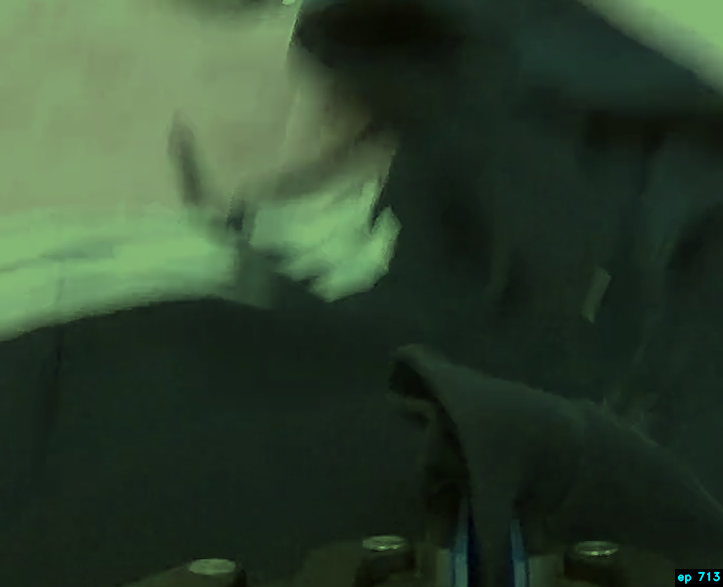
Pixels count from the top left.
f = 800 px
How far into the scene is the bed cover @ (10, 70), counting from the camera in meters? That's 0.35 meters.
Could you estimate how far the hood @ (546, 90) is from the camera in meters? 0.34 meters or so.
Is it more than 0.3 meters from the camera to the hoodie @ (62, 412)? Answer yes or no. No.
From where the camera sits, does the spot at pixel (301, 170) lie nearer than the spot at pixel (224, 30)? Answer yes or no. Yes.
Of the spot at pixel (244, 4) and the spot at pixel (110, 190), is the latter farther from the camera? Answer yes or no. No.
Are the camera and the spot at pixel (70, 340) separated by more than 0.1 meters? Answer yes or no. Yes.
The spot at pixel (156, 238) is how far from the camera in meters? The camera is 0.28 meters from the spot at pixel (156, 238).
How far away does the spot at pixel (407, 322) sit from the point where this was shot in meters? Roughly 0.25 meters from the viewpoint.
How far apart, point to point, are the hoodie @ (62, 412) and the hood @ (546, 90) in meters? Straight line: 0.24 meters.
